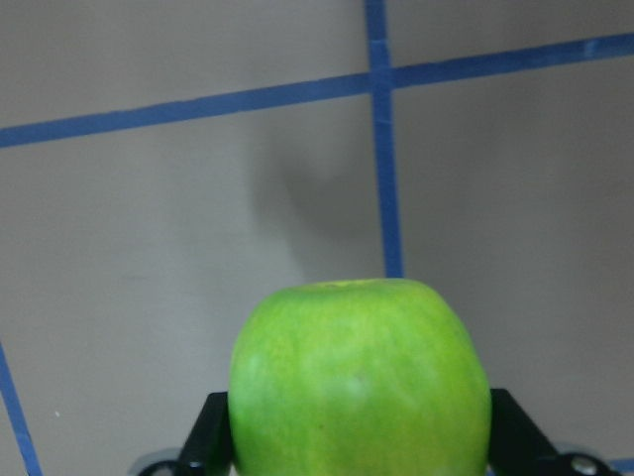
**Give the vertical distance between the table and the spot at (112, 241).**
0.0 centimeters

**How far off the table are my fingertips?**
9.8 centimeters

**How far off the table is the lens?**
23.9 centimeters

